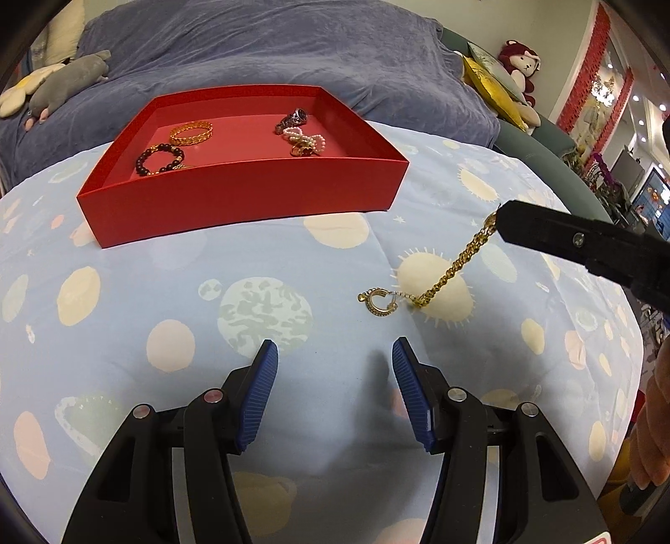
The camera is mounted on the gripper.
Q1. Which one is farther, camera-wise: the surface at (395, 115) or the surface at (194, 224)? Reply in plain English.
A1. The surface at (395, 115), it's more distant.

Q2. Which one is farther, camera-wise: the surface at (301, 414) or the surface at (150, 165)? Reply in plain English.
A2. The surface at (150, 165), it's more distant.

Q3. Which one is farther, camera-wise: the surface at (456, 351) or the surface at (233, 374)? Reply in plain English.
A3. The surface at (456, 351), it's more distant.

Q4. From the viewpoint of this shot, is the surface at (220, 396) under 3.1 centimetres away?
A4. No.

Q5. Measure the straight-line distance from the surface at (233, 374) to the surface at (150, 165). Give it in cm. Reply in plain English.
A5. Around 24.2 centimetres.

